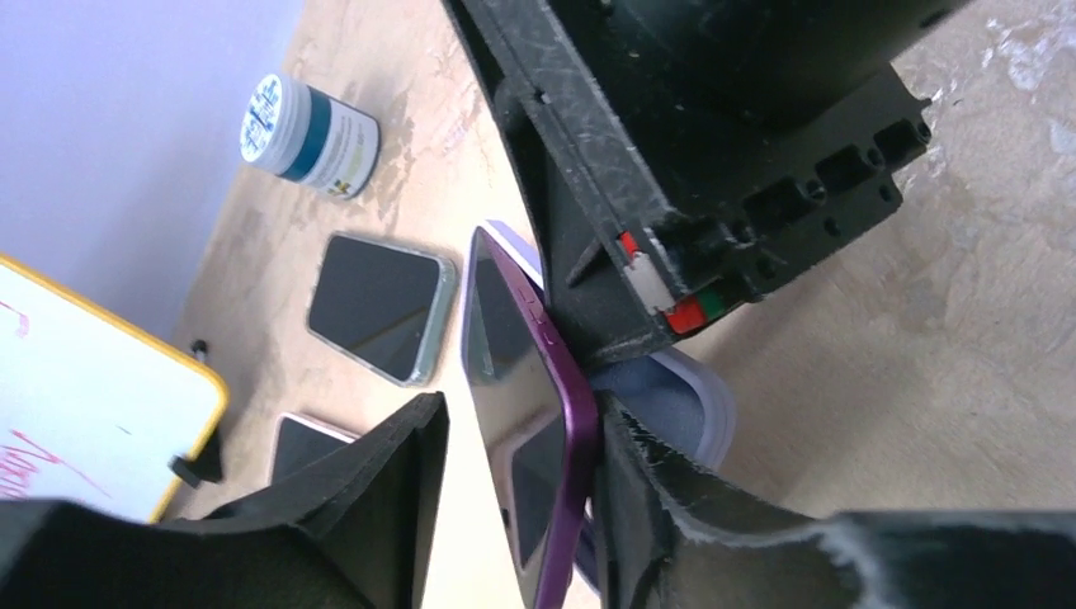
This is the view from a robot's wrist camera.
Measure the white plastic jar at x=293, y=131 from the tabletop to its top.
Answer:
It stands 7.0 centimetres high.
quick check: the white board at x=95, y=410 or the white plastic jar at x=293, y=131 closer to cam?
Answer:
Closer: the white plastic jar
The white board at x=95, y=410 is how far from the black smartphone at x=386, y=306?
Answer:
The distance is about 30.1 centimetres.
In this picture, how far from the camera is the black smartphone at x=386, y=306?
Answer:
Looks like 32.0 centimetres.
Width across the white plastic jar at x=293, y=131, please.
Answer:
Looks like 6.1 centimetres.
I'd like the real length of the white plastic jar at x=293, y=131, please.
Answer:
Probably 8.7 centimetres.
